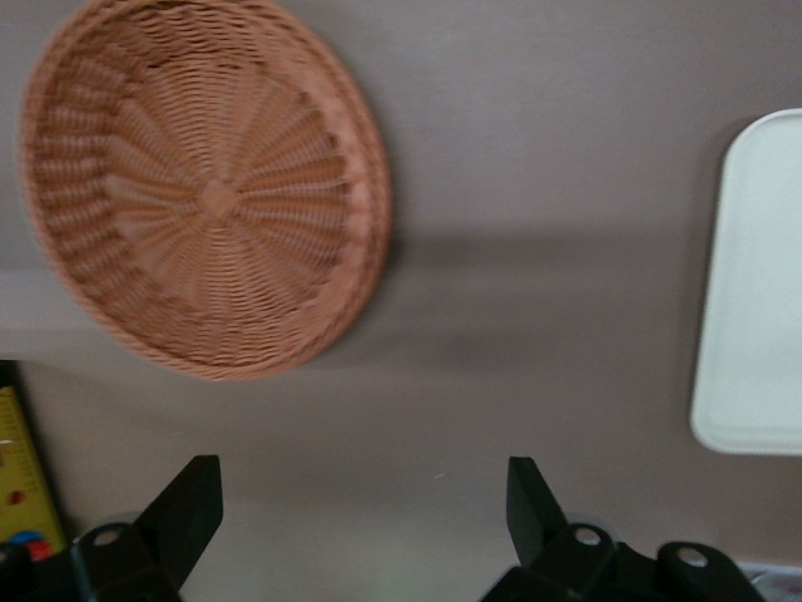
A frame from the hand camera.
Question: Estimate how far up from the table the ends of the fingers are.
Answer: About 0.260 m.

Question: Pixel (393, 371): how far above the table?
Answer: About 0.000 m.

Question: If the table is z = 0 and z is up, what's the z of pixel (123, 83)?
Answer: About 0.019 m.

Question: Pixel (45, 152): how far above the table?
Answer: About 0.048 m.

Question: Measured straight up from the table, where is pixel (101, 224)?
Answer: About 0.022 m.

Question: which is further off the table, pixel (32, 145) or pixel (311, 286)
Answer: Pixel (32, 145).

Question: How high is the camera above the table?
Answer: About 0.395 m.

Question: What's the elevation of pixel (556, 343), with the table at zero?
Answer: About 0.000 m.

